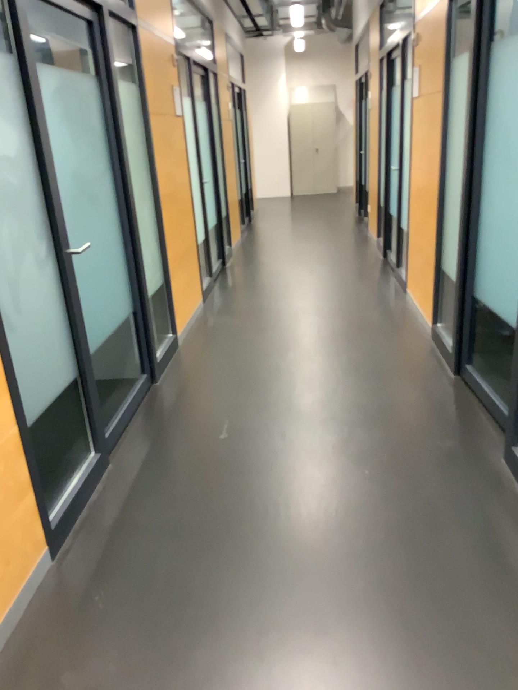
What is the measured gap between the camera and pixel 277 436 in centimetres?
282

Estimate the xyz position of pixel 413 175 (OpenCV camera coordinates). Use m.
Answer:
(1.14, -1.19, 4.16)

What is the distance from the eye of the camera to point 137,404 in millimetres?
3232

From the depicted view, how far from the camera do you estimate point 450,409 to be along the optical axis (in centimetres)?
299

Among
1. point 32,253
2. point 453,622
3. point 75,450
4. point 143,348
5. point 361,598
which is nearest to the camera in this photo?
point 453,622

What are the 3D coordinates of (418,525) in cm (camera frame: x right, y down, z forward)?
(60, 71, 213)

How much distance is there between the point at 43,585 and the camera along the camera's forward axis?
1955mm

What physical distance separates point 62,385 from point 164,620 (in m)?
1.05

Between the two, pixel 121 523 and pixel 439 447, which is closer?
pixel 121 523

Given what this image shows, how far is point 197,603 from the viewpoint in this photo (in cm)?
184

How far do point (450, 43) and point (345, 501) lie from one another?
2.70 m

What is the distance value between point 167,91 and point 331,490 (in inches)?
110

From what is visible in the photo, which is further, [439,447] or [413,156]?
[413,156]

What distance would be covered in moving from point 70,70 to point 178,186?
1.24 meters

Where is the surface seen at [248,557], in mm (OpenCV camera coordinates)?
(-35, 791, 2029)

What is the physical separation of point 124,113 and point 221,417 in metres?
1.98

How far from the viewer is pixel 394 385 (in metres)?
3.29

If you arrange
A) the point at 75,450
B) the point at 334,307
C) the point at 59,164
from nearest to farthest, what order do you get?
1. the point at 59,164
2. the point at 75,450
3. the point at 334,307

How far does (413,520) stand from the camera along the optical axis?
2.16 metres

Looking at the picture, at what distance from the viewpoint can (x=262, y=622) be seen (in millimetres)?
1758

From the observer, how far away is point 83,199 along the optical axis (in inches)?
108

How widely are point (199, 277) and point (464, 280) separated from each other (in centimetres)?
247

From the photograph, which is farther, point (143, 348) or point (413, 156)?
point (413, 156)
